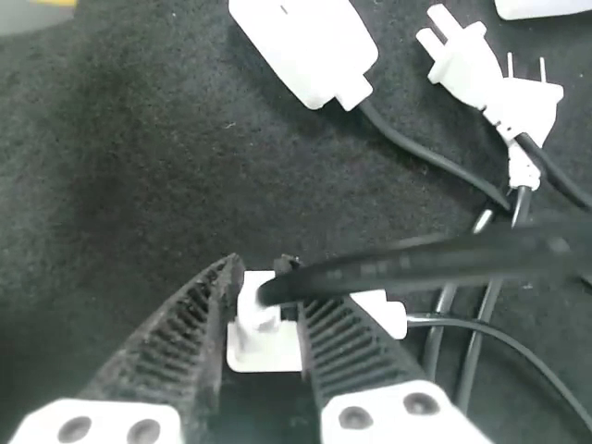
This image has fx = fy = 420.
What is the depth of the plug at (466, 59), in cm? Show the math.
True span ≈ 3.4 cm
Edge pixels: (416, 37), (503, 76)
Span in the image = √((503 − 416)² + (76 − 37)²) = 95 px
Depth = focal length × true span ÷ span in the image = 420 × 3.4 ÷ 95 = 15.0 cm
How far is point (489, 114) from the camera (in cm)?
14.6
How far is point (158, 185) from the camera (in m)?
0.145
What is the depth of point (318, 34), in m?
0.135
